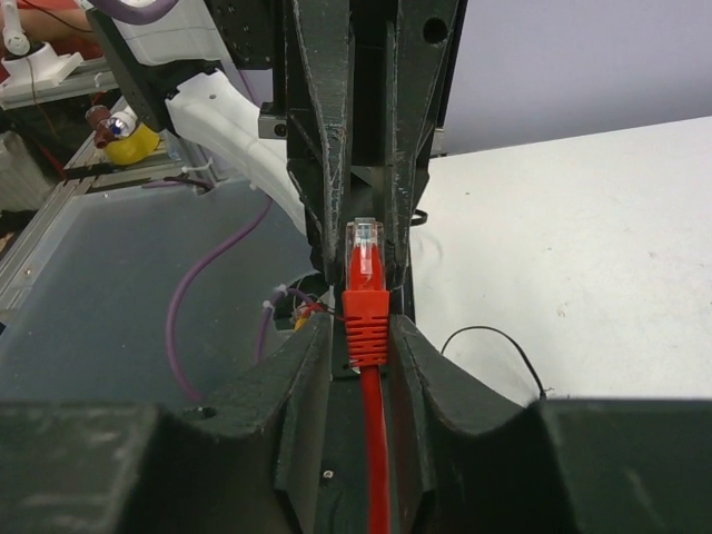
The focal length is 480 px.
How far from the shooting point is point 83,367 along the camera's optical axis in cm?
53.2

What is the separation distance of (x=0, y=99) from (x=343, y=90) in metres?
1.333

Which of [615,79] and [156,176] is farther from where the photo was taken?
[156,176]

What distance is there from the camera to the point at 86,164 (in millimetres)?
878

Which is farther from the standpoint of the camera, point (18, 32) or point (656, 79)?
point (18, 32)

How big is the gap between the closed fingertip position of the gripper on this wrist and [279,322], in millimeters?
369

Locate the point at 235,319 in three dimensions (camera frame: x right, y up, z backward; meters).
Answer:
(-0.131, -0.058, -0.531)

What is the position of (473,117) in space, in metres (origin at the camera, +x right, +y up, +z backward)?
(0.165, 0.210, -0.672)

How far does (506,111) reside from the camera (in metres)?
0.662

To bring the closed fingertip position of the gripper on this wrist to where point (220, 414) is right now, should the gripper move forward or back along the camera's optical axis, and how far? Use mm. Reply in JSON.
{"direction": "back", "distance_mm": 78}

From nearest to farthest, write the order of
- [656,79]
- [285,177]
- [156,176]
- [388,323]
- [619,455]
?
[619,455] < [388,323] < [285,177] < [656,79] < [156,176]

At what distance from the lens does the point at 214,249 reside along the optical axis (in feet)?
2.038

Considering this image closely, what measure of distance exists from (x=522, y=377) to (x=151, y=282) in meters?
0.449

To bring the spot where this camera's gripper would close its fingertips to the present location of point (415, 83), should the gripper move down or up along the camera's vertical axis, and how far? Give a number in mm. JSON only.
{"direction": "up", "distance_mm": 74}

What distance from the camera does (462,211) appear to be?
0.578 meters

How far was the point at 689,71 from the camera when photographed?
612 millimetres

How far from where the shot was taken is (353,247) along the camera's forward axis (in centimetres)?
14.0

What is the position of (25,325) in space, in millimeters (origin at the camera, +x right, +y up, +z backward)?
(-411, -73, -605)

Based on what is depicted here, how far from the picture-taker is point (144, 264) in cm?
63.6

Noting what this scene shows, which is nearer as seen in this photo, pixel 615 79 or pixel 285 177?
pixel 285 177

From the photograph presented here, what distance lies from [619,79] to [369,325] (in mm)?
652

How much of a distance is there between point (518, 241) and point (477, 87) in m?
0.242

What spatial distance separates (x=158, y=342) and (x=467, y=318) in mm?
333

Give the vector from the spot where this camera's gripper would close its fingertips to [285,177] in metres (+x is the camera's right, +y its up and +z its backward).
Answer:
(-0.062, 0.096, -0.275)

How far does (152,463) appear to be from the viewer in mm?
32

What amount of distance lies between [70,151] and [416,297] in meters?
1.170

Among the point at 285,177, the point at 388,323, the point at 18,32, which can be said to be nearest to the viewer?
the point at 388,323
